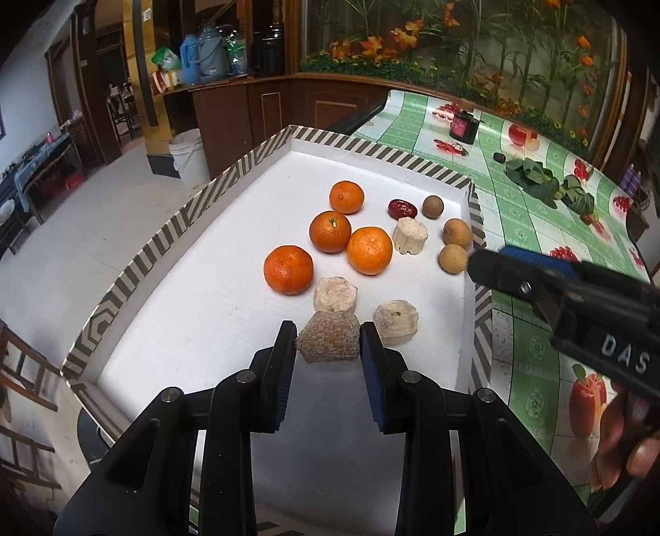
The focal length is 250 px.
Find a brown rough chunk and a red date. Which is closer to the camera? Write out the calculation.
Brown rough chunk: pixel (328, 342), depth ≈ 10.8 cm
Red date: pixel (401, 208), depth ≈ 21.9 cm
Comparison: 10.8 < 21.9
Closer: brown rough chunk
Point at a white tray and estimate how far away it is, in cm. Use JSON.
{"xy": [231, 289], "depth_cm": 16.9}
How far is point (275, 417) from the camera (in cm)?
6.7
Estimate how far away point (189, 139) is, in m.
1.440
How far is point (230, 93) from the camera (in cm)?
105.6
